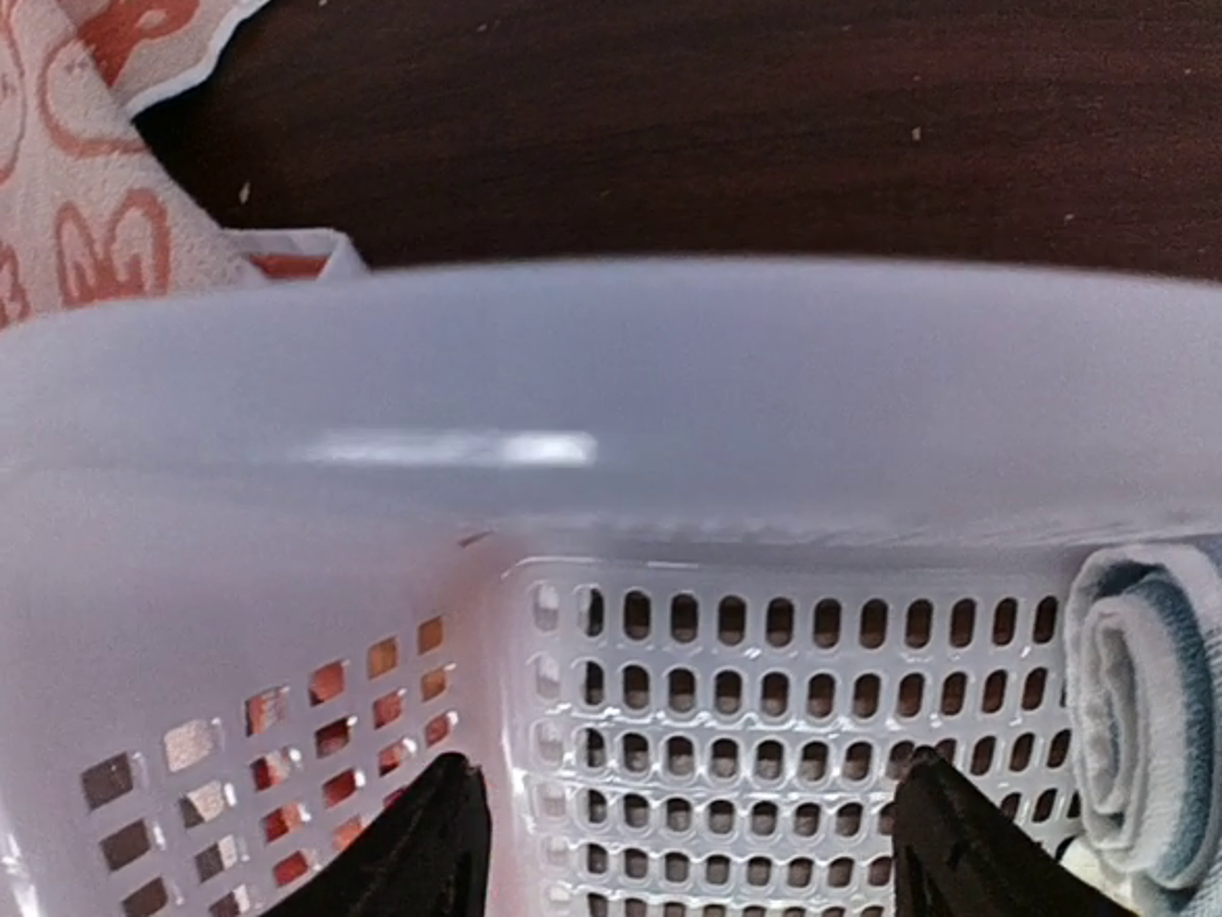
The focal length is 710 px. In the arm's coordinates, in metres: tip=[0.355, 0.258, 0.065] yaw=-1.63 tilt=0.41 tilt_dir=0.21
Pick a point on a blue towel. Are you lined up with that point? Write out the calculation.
Blue towel: pixel (1198, 645)
Going straight down, the gripper lands at: (712, 674)
Gap right in the picture ≈ 0.079 m
Gap up in the picture ≈ 0.018 m
Picture right, in the arm's axes = (cos(yaw), sin(yaw)) = (cos(-1.63), sin(-1.63)) = (-0.059, -0.998)
Picture up, in the arm's axes = (-sin(yaw), cos(yaw)) = (0.998, -0.059)
Move = gap right × picture right + gap up × picture up = 0.079 × (-0.059, -0.998) + 0.018 × (0.998, -0.059) = (0.013, -0.080) m
Target = tip + move = (0.355, 0.258) + (0.013, -0.080) = (0.368, 0.178) m
Length of the move = √(0.013² + (-0.080)²) = 0.081 m
Lined up (within 0.02 m)? 0.081 ≥ 0.02, so no
